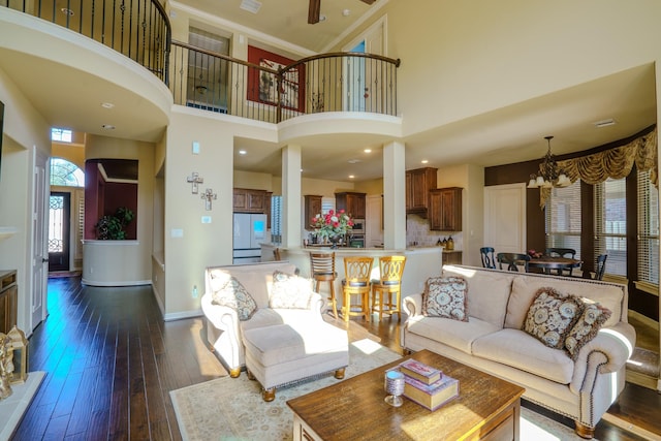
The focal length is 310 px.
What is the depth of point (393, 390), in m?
1.780
